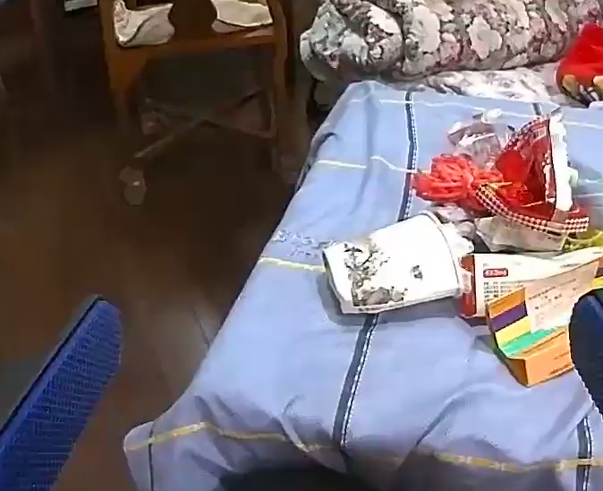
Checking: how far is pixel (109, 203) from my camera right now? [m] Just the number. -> 1.386
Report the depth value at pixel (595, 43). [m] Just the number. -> 1.146
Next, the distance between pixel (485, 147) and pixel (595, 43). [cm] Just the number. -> 92.7
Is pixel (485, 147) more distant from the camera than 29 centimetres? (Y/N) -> Y
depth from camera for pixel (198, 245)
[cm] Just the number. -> 125.4
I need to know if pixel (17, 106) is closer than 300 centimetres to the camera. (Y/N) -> Y
